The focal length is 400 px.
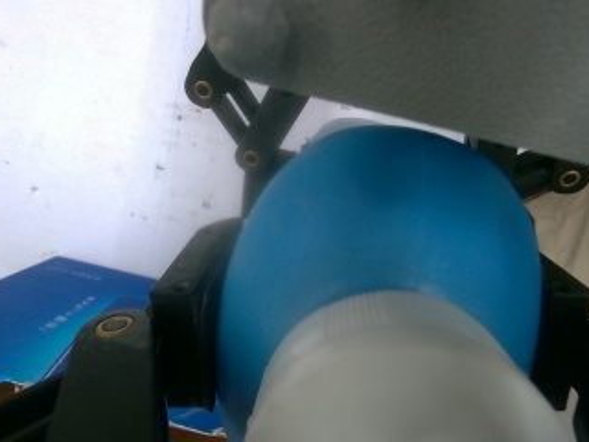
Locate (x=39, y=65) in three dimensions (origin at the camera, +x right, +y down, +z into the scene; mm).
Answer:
(-212, -130, 340)

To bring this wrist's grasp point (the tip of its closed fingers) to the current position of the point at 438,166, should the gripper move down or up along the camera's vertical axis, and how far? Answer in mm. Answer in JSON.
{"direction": "up", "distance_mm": 18}

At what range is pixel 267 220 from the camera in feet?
0.25

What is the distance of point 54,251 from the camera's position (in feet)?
1.21

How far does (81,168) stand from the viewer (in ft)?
1.16

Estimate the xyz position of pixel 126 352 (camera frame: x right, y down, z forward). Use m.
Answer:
(-0.027, 0.021, 0.064)

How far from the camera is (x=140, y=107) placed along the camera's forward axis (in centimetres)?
34.0

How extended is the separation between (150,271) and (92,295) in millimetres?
51

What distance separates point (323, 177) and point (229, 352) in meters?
0.04

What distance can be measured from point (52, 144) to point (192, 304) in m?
0.35

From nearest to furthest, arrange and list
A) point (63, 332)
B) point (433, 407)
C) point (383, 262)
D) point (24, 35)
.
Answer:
point (433, 407)
point (383, 262)
point (63, 332)
point (24, 35)

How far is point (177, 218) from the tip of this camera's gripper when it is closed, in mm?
268

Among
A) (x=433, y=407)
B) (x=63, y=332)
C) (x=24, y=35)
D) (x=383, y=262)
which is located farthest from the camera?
(x=24, y=35)

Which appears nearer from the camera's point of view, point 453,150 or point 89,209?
point 453,150

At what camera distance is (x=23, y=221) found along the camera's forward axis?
366 millimetres

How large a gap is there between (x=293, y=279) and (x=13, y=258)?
1.309ft

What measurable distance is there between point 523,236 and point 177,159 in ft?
1.02

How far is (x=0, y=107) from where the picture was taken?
0.35 m

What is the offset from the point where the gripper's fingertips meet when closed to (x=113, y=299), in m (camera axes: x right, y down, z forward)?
(-0.162, 0.056, 0.219)

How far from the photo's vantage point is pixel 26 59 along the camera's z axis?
340mm

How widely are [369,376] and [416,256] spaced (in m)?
0.03

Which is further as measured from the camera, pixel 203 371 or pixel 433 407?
pixel 203 371

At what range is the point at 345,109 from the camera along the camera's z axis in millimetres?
327

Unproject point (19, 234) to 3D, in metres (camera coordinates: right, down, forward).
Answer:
(-0.248, 0.013, 0.369)

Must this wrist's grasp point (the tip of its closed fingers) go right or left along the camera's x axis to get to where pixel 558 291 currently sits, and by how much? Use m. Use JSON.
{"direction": "right", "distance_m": 0.036}

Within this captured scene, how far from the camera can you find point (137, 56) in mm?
332

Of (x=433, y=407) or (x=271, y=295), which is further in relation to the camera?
(x=271, y=295)
